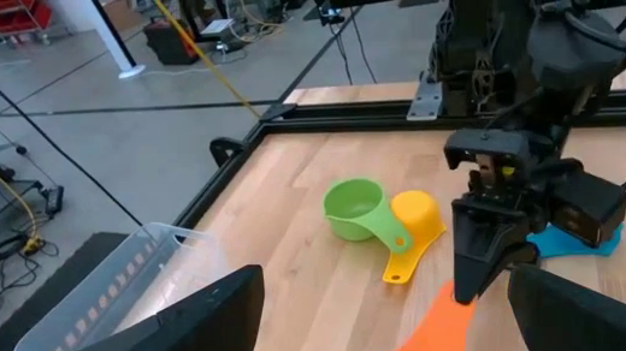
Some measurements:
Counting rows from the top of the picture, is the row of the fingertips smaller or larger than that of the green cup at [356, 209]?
Larger.

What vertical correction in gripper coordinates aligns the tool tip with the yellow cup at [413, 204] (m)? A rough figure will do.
Down 0.09 metres.

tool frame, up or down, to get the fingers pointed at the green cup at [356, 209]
Down.

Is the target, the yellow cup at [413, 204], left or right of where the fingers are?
Right.

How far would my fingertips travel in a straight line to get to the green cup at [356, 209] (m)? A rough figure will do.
0.41 metres.

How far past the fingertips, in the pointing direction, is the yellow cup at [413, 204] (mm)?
356 millimetres.

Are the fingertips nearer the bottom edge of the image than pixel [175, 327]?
No.

